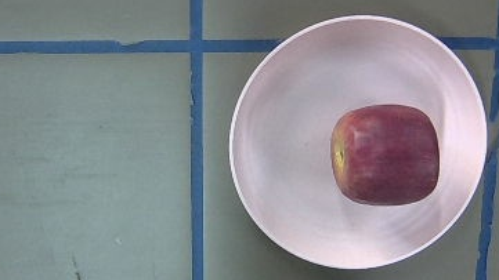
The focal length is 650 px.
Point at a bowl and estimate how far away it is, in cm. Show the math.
Pixel: (351, 62)
Endpoints: (230, 142), (485, 142)
Size in pixels = 485 - 230 = 255 px
Actual size ≈ 19.4 cm
Distance = focal length · actual size / size in pixels = 650 · 19.4 / 255 = 49.5 cm
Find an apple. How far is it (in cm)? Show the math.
Pixel: (384, 145)
Endpoints: (331, 155), (438, 155)
Size in pixels = 438 - 331 = 107 px
Actual size ≈ 7.6 cm
Distance = focal length · actual size / size in pixels = 650 · 7.6 / 107 = 46.2 cm
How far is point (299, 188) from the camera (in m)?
0.522
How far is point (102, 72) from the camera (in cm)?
51.2
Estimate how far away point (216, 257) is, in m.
0.541
